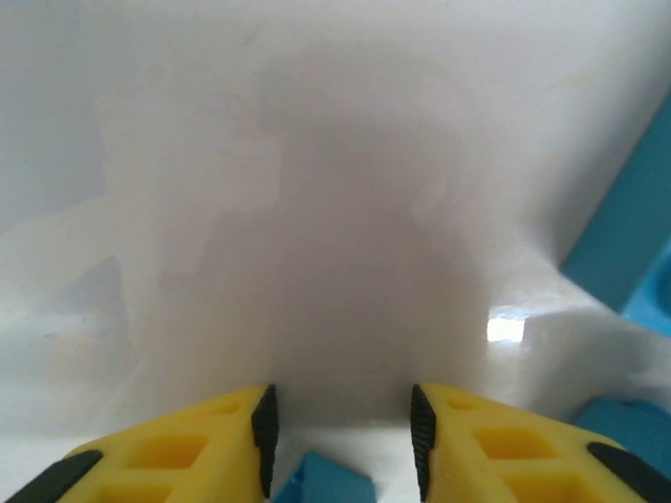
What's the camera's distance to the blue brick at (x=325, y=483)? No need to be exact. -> 9 cm
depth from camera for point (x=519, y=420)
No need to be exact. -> 7 cm
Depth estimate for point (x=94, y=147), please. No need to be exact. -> 7 cm
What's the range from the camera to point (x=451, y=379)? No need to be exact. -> 9 cm
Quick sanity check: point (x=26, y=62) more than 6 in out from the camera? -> No
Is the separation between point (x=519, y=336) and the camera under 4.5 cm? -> No
